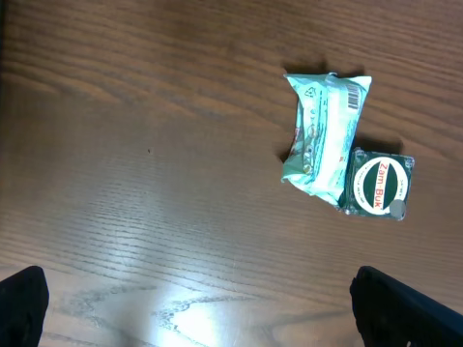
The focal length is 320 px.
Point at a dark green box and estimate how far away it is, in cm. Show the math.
Pixel: (378, 184)
Edge pixels: (372, 216), (383, 154)
Size in the image = √((383 - 372)² + (216 - 154)²) = 63 px
Real size ≈ 6.0 cm
Distance from the camera = focal length · real size / size in the image = 320 · 6.0 / 63 = 30.5 cm
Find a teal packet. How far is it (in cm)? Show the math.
Pixel: (331, 96)
Edge pixels: (300, 189), (329, 73)
Size in the image = √((329 - 300)² + (189 - 73)²) = 120 px
Real size ≈ 11.0 cm
Distance from the camera = focal length · real size / size in the image = 320 · 11.0 / 120 = 29.3 cm
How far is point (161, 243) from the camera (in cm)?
32.7
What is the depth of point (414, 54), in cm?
31.3
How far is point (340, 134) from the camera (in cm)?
28.3
